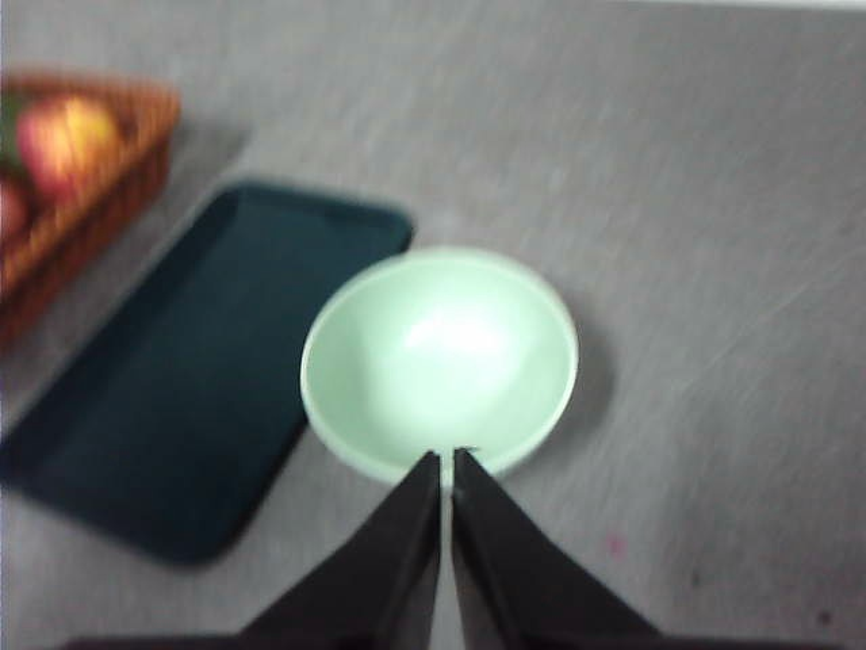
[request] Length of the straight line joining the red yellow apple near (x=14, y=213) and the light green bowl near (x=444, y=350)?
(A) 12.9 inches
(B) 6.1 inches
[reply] (A) 12.9 inches
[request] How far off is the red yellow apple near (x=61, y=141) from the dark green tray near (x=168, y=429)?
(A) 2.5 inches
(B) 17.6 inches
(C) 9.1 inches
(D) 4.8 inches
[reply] (C) 9.1 inches
